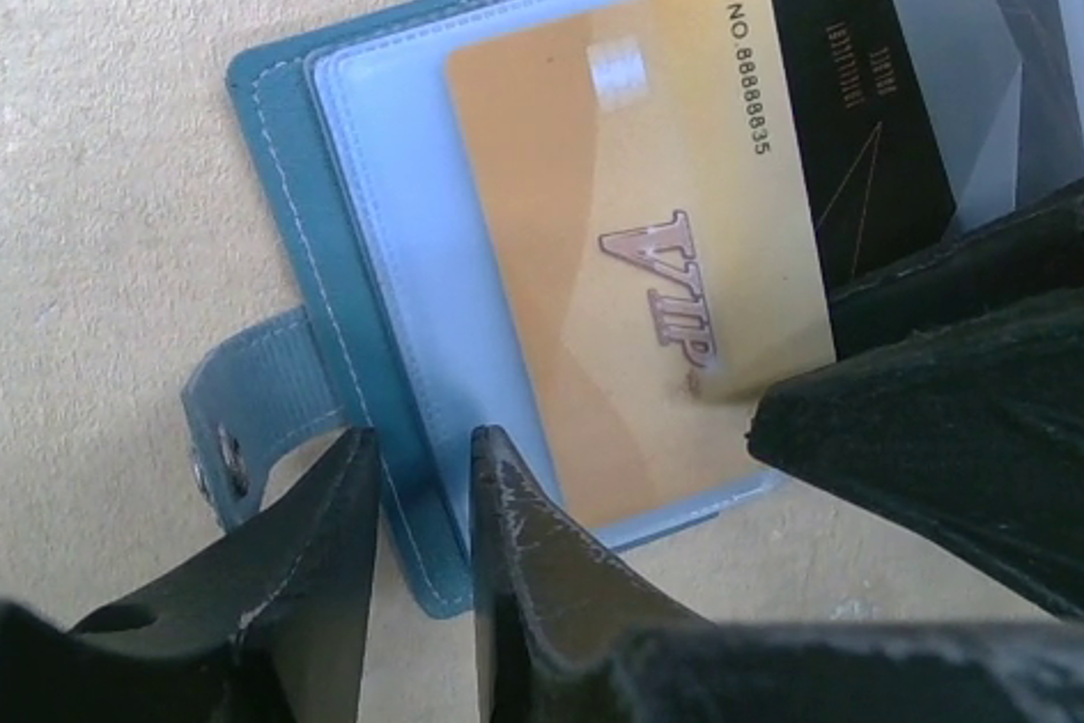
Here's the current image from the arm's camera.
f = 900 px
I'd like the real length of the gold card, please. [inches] It measures roughly 3.4 inches.
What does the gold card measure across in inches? Maybe 2.1 inches.
